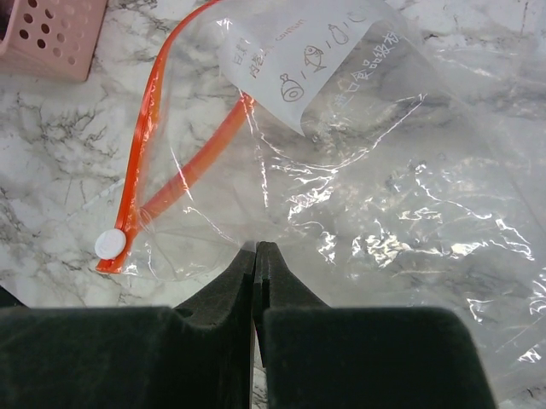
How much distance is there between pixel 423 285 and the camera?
0.715 ft

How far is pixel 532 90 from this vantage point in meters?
0.206

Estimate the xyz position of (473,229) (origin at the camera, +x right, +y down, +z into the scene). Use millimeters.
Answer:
(125, 15, 211)

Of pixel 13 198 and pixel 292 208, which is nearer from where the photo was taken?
pixel 292 208

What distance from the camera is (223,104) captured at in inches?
11.55

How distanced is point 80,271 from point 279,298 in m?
0.329

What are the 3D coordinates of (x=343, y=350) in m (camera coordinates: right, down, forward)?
(0.006, 0.014, 0.031)

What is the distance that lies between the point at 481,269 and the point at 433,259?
28 millimetres

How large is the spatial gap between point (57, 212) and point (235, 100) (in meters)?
0.238

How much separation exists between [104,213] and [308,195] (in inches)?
8.38

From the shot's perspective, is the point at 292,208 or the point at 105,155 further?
the point at 105,155

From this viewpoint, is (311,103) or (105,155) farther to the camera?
(105,155)

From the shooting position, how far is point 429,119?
227 mm

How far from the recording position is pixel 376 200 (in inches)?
9.26

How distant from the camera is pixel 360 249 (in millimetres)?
236

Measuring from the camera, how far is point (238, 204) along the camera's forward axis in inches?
10.92

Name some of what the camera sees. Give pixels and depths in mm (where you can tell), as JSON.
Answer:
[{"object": "orange zip strip", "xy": [149, 119]}, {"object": "zip-top bag", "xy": [367, 179], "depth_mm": 239}]

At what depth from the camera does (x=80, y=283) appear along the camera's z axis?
0.339 m
